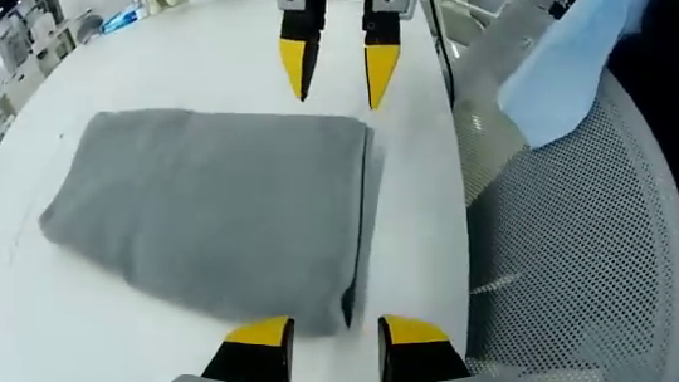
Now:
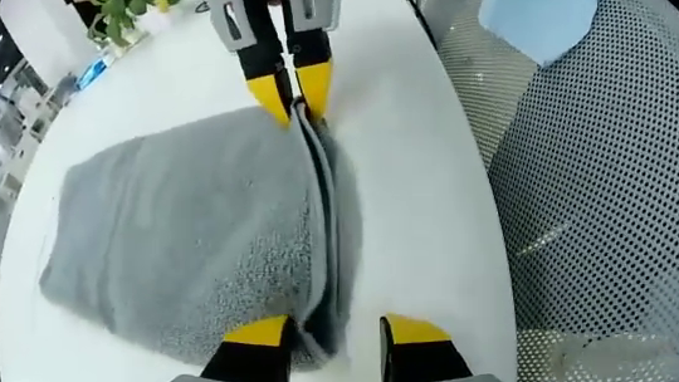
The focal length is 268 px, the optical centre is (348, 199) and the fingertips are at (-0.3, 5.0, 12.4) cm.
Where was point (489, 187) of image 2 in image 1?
[466, 230]
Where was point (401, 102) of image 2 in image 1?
[410, 137]
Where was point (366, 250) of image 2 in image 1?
[373, 256]
